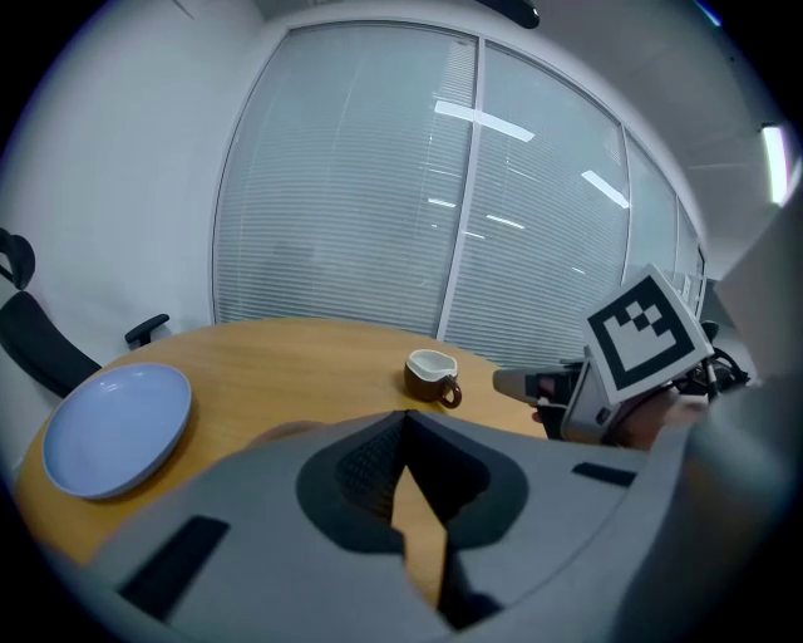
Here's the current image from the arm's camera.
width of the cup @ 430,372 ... 92 millimetres
